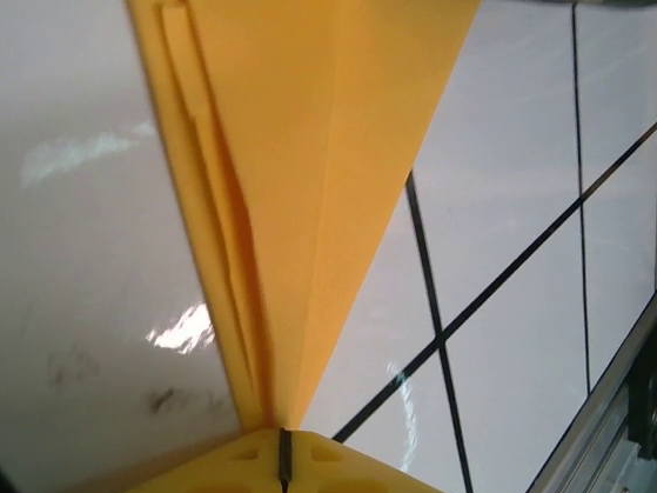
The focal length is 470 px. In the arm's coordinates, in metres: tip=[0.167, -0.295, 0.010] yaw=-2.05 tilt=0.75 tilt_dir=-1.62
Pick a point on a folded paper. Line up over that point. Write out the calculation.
Folded paper: pixel (304, 177)
Spot straight below the gripper: (275, 448)
Offset right in the image ~ 0.005 m
Offset up in the image ~ 0.055 m
Image right, in the arm's axes = (cos(yaw), sin(yaw)) = (cos(-2.05), sin(-2.05)) = (-0.461, -0.887)
Image up, in the arm's axes = (-sin(yaw), cos(yaw)) = (0.887, -0.461)
Move = offset right * image right + offset up * image up = 0.005 * (-0.461, -0.887) + 0.055 * (0.887, -0.461) = (0.046, -0.030) m
Target = tip + move = (0.167, -0.295) + (0.046, -0.030) = (0.213, -0.325) m
Distance to move = sqrt(0.046**2 + (-0.030)**2) = 0.055 m
Lined up already (within 0.02 m)? 0.055 >= 0.02, so no
